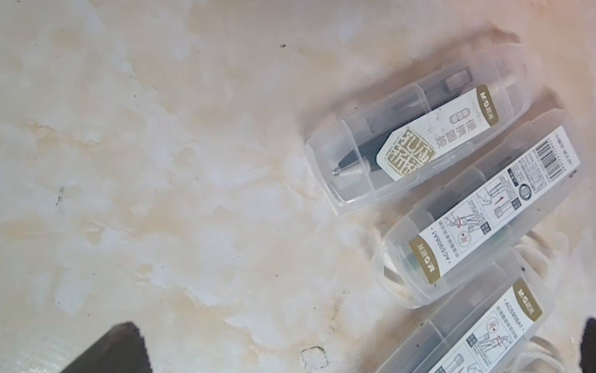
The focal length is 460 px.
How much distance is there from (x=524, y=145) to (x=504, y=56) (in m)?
0.048

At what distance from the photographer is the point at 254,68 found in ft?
0.769

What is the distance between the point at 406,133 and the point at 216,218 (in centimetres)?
10.2

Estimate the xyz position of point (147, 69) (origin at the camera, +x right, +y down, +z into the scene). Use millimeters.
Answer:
(-71, -54, 227)

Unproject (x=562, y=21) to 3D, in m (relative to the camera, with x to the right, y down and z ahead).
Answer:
(0.165, -0.095, 0.259)

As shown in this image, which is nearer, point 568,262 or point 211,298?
point 211,298

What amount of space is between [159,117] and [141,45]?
3.4cm

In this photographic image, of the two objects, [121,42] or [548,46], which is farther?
[548,46]

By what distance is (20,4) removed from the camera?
0.216 metres

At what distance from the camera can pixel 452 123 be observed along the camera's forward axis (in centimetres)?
23.5

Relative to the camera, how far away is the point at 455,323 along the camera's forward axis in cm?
24.8

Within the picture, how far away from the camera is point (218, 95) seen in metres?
0.233

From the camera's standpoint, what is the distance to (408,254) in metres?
0.240

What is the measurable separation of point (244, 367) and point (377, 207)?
3.84 inches

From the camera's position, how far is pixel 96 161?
22.9cm

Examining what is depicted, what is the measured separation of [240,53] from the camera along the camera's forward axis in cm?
23.3

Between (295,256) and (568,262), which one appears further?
(568,262)

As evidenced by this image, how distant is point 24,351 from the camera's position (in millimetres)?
234

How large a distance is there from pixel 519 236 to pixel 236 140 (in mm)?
160

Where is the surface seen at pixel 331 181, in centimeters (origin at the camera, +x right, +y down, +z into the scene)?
(1.8, -0.3, 23.2)

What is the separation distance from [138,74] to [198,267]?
0.091 metres
